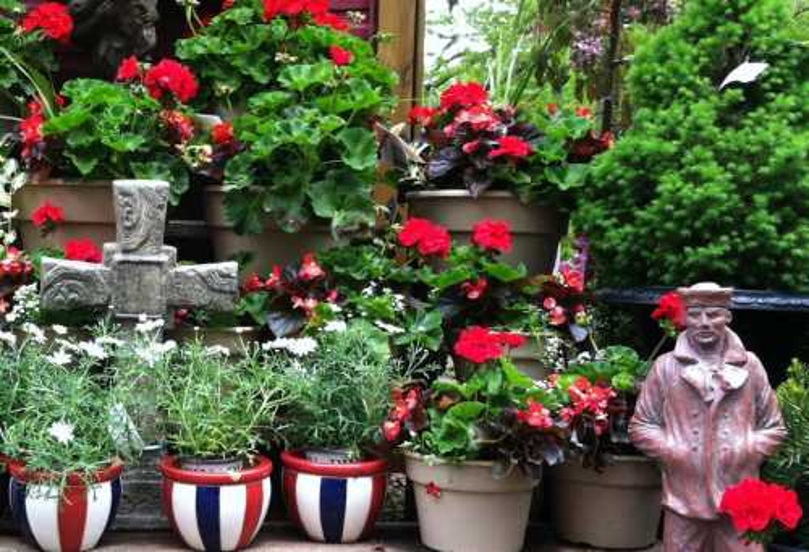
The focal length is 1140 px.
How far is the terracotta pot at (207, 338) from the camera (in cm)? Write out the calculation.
Edges: (167, 335), (255, 335)
Real span ≈ 29.1 cm
Span in pixels = 255 − 167 = 88 px
Depth = focal length × real span / span in pixels = 1140 × 29.1 / 88 = 377.0 cm
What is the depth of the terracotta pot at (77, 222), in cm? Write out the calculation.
Edges: (16, 215), (114, 215)
Real span ≈ 34.3 cm
Span in pixels = 114 − 16 = 98 px
Depth = focal length × real span / span in pixels = 1140 × 34.3 / 98 = 399.0 cm
